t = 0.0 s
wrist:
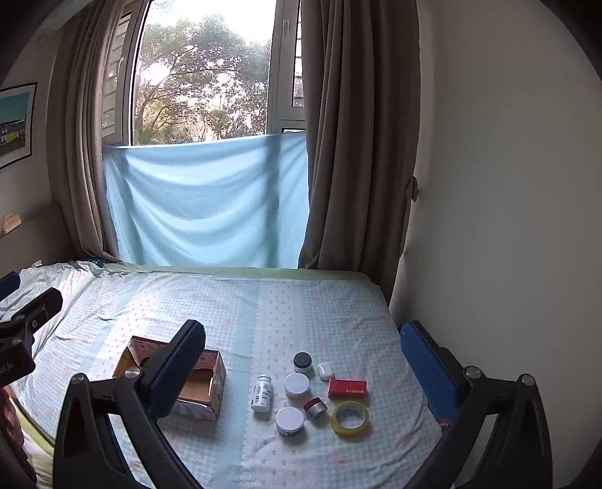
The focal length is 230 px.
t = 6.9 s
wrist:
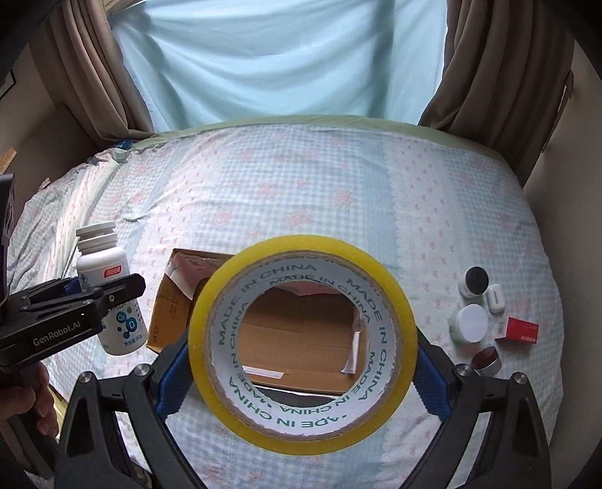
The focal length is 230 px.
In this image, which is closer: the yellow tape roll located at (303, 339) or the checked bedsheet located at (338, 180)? The yellow tape roll is the nearer one.
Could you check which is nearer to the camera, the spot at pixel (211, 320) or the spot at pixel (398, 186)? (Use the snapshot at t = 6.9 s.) Pretty sure it's the spot at pixel (211, 320).
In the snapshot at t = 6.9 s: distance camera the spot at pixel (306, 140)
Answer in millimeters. The depth is 505 millimetres.
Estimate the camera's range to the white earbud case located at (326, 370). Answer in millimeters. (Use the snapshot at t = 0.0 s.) Depth: 556 millimetres.
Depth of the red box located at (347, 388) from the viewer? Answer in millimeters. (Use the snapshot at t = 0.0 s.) The red box located at (347, 388) sits about 490 millimetres away.
